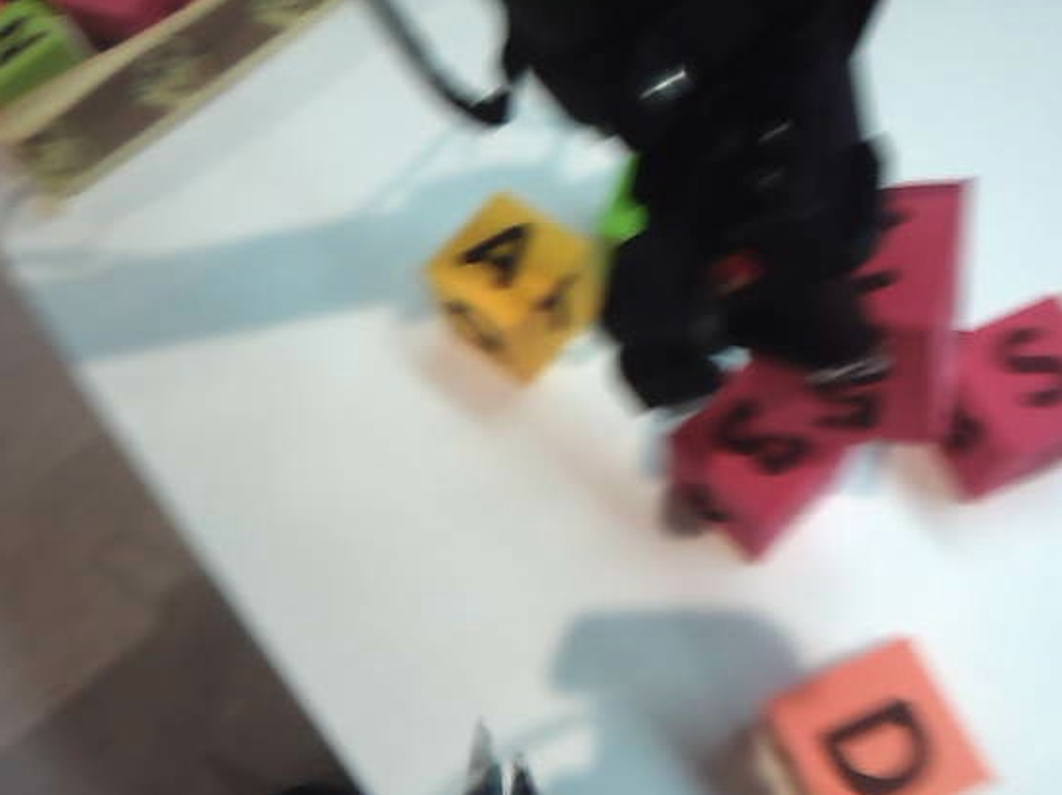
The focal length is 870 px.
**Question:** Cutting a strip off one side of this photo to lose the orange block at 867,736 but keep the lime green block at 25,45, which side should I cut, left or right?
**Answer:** right

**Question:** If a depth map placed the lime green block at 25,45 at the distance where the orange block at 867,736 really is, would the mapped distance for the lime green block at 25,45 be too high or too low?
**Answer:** too low

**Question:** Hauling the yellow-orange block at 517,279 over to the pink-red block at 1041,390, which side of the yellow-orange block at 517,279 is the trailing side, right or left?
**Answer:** left

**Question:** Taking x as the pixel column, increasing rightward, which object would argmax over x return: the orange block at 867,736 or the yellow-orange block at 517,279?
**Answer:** the orange block

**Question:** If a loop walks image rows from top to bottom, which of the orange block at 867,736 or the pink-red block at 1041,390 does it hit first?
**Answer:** the pink-red block

